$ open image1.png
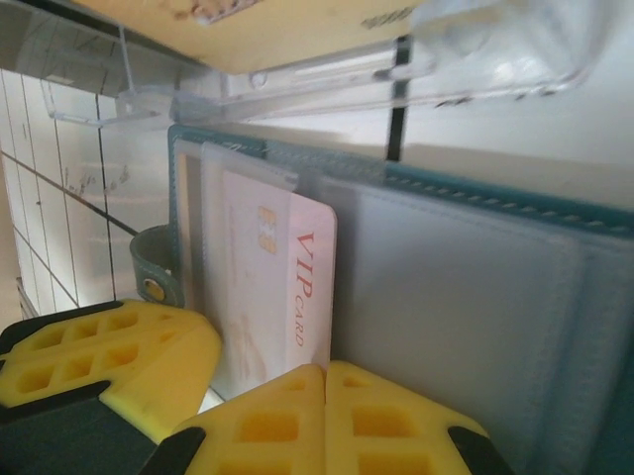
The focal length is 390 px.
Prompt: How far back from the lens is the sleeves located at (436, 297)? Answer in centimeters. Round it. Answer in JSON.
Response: {"value_cm": 7}

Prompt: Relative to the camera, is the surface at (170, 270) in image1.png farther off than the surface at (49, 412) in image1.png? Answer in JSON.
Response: {"value": true}

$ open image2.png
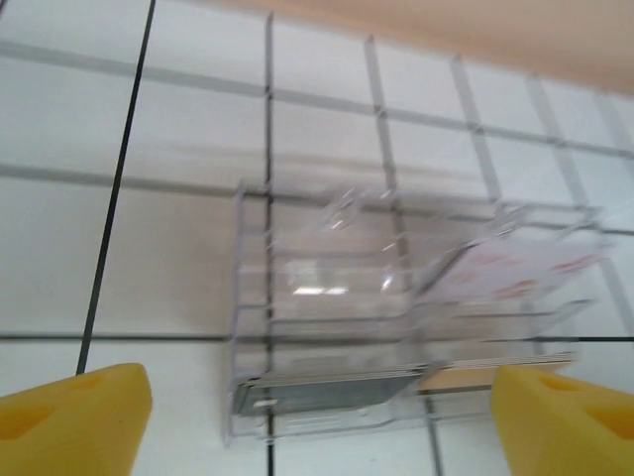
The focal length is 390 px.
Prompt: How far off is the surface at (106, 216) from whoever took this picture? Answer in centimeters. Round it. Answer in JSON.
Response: {"value_cm": 24}

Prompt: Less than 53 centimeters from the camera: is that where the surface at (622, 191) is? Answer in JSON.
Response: {"value": true}

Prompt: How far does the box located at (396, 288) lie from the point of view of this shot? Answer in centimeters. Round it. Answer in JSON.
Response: {"value_cm": 27}

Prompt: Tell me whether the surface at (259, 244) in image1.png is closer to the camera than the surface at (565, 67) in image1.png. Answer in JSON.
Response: {"value": false}

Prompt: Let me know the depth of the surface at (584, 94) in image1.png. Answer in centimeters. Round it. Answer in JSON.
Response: {"value_cm": 6}

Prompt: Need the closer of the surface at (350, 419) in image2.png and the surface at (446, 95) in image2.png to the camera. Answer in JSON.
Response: {"value": "surface at (350, 419) in image2.png"}

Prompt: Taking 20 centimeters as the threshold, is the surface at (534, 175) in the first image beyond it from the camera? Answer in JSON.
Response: {"value": false}

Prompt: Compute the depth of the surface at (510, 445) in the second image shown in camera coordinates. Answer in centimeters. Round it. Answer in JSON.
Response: {"value_cm": 9}

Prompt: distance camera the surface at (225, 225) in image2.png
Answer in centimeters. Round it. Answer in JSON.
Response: {"value_cm": 26}

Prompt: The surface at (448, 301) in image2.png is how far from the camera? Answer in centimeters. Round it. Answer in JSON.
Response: {"value_cm": 22}

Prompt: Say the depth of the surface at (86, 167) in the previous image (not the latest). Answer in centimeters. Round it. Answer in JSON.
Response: {"value_cm": 25}

